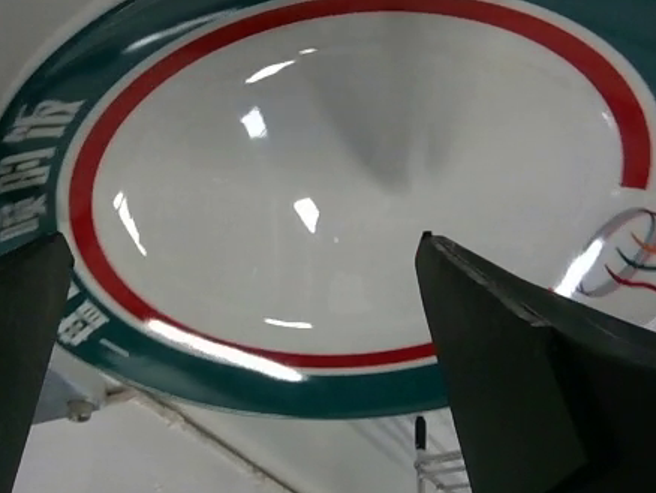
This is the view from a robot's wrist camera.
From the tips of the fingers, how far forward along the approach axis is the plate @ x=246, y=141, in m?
0.020 m
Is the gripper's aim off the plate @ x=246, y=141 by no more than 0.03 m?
yes
